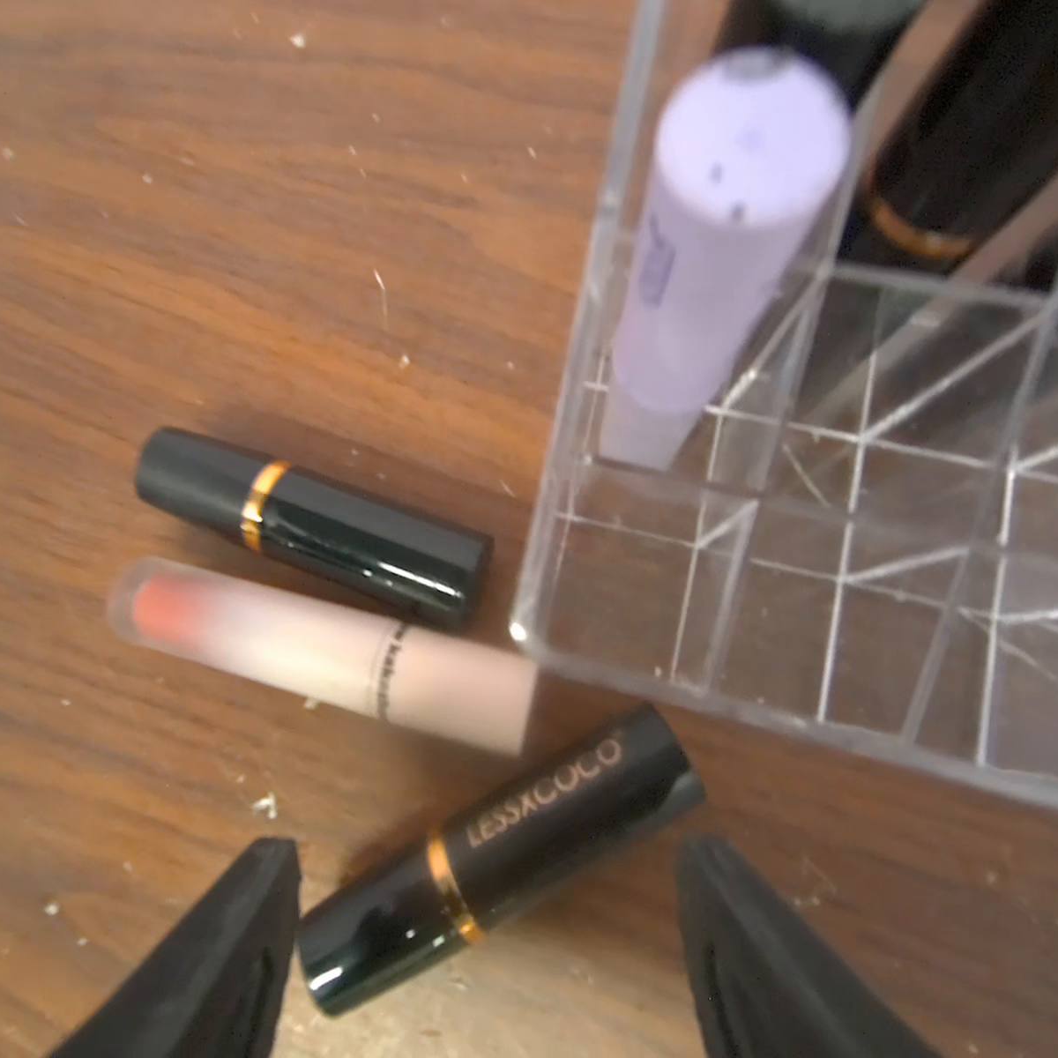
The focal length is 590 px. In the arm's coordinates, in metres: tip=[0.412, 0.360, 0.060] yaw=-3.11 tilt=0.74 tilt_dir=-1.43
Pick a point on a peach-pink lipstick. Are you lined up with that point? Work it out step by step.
Peach-pink lipstick: at (329, 651)
Where the gripper would land if it went straight down: (473, 847)
Offset right in the picture ≈ -0.030 m
Offset up in the picture ≈ 0.034 m
Picture right, in the arm's axes = (cos(yaw), sin(yaw)) = (cos(-3.11), sin(-3.11)) = (-1.000, -0.032)
Picture up, in the arm's axes = (-sin(yaw), cos(yaw)) = (0.032, -1.000)
Move = offset right × picture right + offset up × picture up = -0.030 × (-1.000, -0.032) + 0.034 × (0.032, -1.000) = (0.031, -0.033) m
New position = tip + move = (0.412, 0.360) + (0.031, -0.033) = (0.443, 0.327) m
Length of the move = √(0.031² + (-0.033)²) = 0.045 m
Lined up (within 0.02 m)? 0.045 ≥ 0.02, so no
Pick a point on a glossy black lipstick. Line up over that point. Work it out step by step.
Glossy black lipstick: at (501, 862)
Where the gripper would land if it went straight down: (473, 847)
Offset right in the picture ≈ 0.005 m
Offset up in the picture ≈ -0.002 m
Picture right, in the arm's axes = (cos(yaw), sin(yaw)) = (cos(-3.11), sin(-3.11)) = (-1.000, -0.032)
Picture up, in the arm's axes = (-sin(yaw), cos(yaw)) = (0.032, -1.000)
Move = offset right × picture right + offset up × picture up = 0.005 × (-1.000, -0.032) + (-0.002) × (0.032, -1.000) = (-0.005, 0.002) m
New position = tip + move = (0.412, 0.360) + (-0.005, 0.002) = (0.407, 0.362) m
Length of the move = √((-0.005)² + 0.002²) = 0.005 m
Lined up before the move (within 0.02 m)? 0.005 < 0.02, so yes
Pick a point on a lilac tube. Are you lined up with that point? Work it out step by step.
Lilac tube: at (722, 237)
Where the gripper would land if it went straight down: (473, 847)
Offset right in the picture ≈ 0.032 m
Offset up in the picture ≈ 0.070 m
Picture right, in the arm's axes = (cos(yaw), sin(yaw)) = (cos(-3.11), sin(-3.11)) = (-1.000, -0.032)
Picture up, in the arm's axes = (-sin(yaw), cos(yaw)) = (0.032, -1.000)
Move = offset right × picture right + offset up × picture up = 0.032 × (-1.000, -0.032) + 0.070 × (0.032, -1.000) = (-0.030, -0.071) m
New position = tip + move = (0.412, 0.360) + (-0.030, -0.071) = (0.382, 0.289) m
Length of the move = √((-0.030)² + (-0.071)²) = 0.077 m
Lined up (within 0.02 m)? 0.077 ≥ 0.02, so no
